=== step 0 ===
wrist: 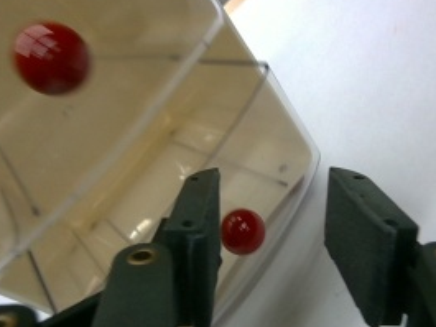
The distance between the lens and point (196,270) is 0.076 meters.
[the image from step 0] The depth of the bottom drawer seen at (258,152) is 0.216 meters.
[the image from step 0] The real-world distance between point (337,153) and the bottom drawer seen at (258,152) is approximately 0.046 meters.
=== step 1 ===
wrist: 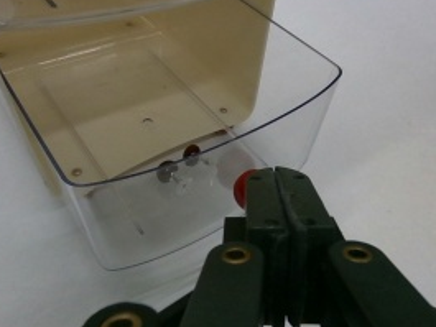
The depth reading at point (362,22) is 0.376 meters.
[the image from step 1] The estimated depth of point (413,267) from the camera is 0.182 meters.
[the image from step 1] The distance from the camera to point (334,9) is 0.390 meters.
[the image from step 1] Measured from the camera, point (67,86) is 0.236 meters away.
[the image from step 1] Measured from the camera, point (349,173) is 0.224 meters away.
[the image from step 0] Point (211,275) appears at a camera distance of 0.082 meters.
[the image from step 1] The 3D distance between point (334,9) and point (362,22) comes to 0.035 meters.
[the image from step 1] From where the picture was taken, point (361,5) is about 0.403 meters away.
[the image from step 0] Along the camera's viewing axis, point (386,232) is 0.069 meters out.
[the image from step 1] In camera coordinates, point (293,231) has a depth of 0.076 meters.
